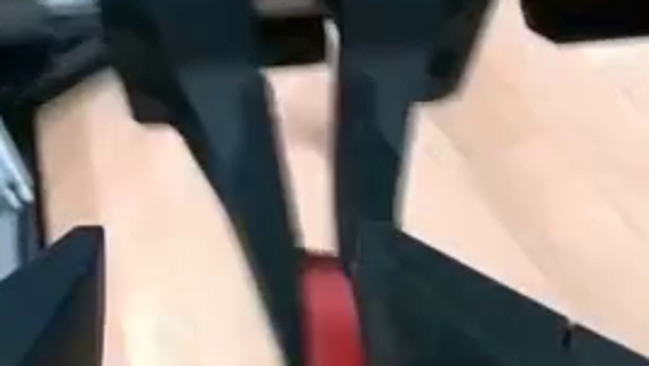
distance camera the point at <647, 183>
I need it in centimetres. 44.4 cm
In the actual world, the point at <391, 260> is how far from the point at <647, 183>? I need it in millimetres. 380 mm
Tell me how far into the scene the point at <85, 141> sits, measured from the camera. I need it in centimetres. 62.7 cm
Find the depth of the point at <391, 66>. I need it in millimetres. 150 mm
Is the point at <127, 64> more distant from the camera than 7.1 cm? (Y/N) Y
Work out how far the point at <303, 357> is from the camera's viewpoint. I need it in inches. 5.2 in
